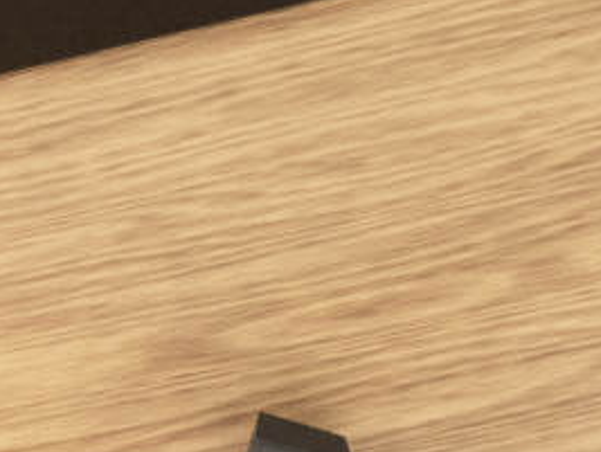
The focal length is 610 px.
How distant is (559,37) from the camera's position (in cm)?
21.4

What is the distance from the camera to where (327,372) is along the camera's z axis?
209mm

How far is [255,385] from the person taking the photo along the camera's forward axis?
0.682 feet

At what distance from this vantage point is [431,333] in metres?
0.21

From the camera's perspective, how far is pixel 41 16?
569 mm

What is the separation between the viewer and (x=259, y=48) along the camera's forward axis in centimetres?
21.1
